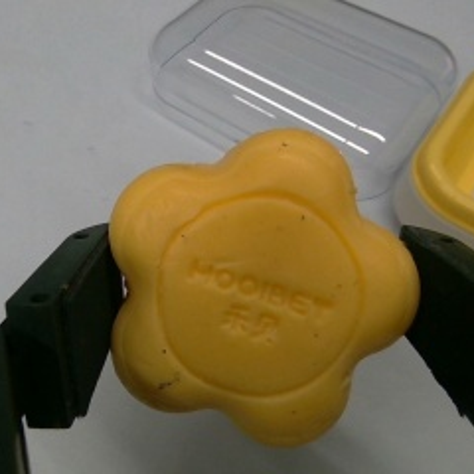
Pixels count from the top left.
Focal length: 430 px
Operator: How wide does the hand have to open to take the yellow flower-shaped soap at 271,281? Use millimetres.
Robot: 53 millimetres wide.
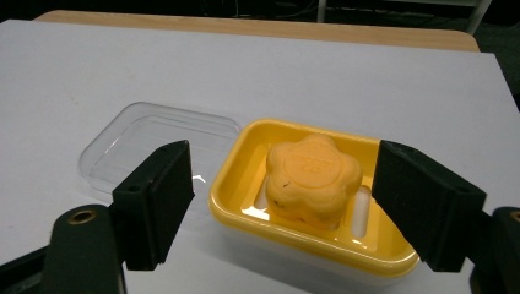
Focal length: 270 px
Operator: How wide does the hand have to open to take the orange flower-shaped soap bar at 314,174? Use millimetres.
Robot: 59 millimetres wide.
